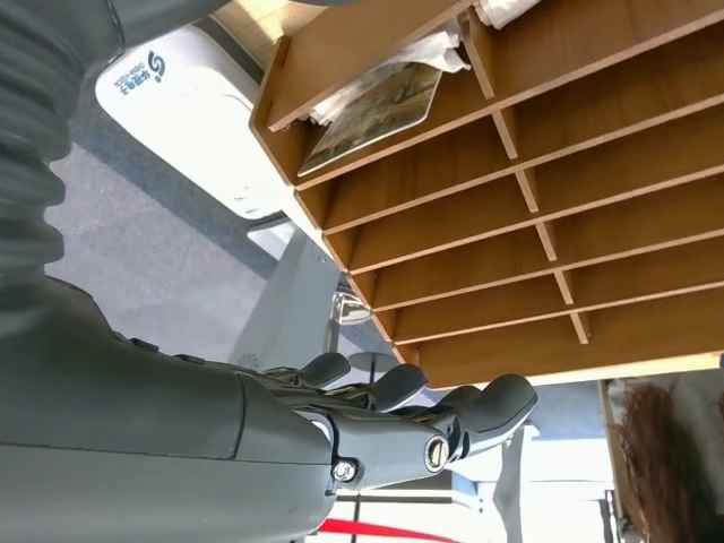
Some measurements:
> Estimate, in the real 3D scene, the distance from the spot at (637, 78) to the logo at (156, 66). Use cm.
21.6
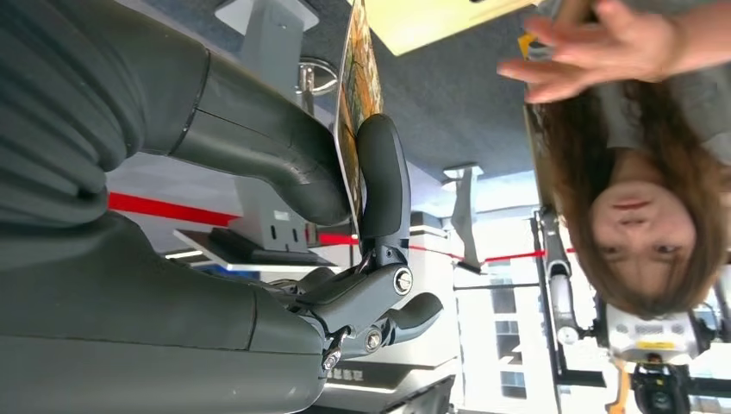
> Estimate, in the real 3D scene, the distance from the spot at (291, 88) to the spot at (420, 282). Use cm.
477.5
